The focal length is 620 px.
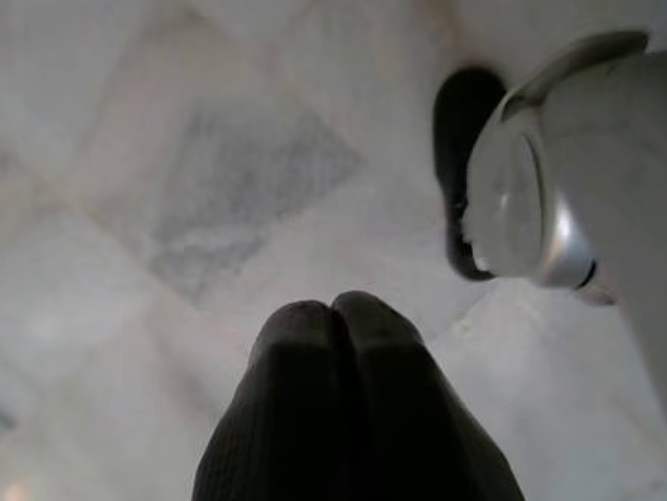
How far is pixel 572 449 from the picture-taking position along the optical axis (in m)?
0.682

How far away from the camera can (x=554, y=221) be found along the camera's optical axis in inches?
10.17

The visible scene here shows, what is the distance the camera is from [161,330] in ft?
2.311

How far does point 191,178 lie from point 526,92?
42.4 cm

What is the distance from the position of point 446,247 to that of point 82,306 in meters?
0.432

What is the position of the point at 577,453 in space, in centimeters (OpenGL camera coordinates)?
(26.8, -22.5, -68.3)

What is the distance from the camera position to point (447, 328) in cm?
66.3

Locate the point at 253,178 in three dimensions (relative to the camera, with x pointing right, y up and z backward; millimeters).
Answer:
(-86, 77, -644)

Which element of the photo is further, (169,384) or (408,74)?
(169,384)

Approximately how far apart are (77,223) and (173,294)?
138 mm

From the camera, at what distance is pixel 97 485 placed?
79.4 cm

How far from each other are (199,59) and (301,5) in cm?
11.6

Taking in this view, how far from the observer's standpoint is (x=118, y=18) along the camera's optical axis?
0.618m

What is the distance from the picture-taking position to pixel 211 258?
0.672 meters

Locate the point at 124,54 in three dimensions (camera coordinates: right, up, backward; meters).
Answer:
(-0.219, 0.205, -0.626)

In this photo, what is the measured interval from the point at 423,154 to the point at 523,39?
0.135 meters

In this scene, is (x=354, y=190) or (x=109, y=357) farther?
(x=109, y=357)

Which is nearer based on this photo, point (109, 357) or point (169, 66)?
point (169, 66)

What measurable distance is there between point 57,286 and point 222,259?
0.215m

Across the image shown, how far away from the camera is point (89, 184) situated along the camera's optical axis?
0.667m

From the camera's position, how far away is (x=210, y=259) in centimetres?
67.3
